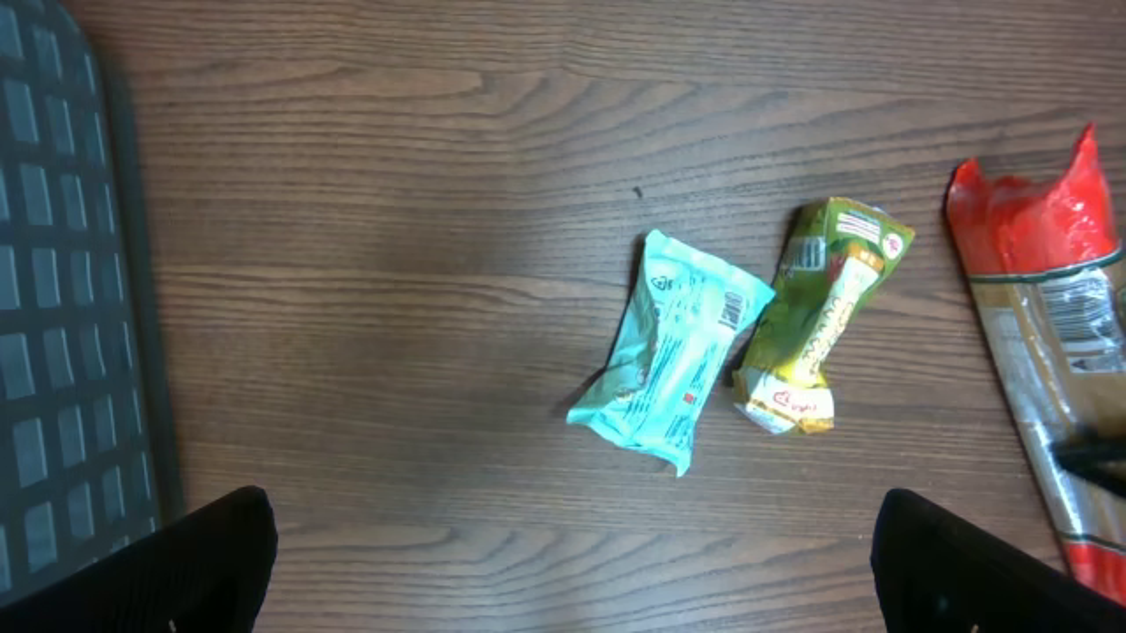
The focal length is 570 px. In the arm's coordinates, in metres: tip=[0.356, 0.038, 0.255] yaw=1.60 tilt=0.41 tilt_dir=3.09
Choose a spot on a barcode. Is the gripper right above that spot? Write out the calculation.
Barcode: at (1077, 296)
Where the gripper would land: (549, 350)
Offset right in the picture ~ 0.291 m
Offset up in the picture ~ 0.039 m
Picture right, in the arm's axes = (cos(yaw), sin(yaw)) = (cos(1.60), sin(1.60)) = (-0.029, 1.000)
Picture up, in the arm's axes = (-sin(yaw), cos(yaw)) = (-1.000, -0.029)
Move = offset right * picture right + offset up * picture up = 0.291 * (-0.029, 1.000) + 0.039 * (-1.000, -0.029) = (-0.047, 0.290) m
New position = tip + move = (0.356, 0.038) + (-0.047, 0.290) = (0.309, 0.328) m
Distance to move = sqrt((-0.047)**2 + 0.290**2) = 0.294 m
Lined up (within 0.02 m)? 0.294 >= 0.02, so no
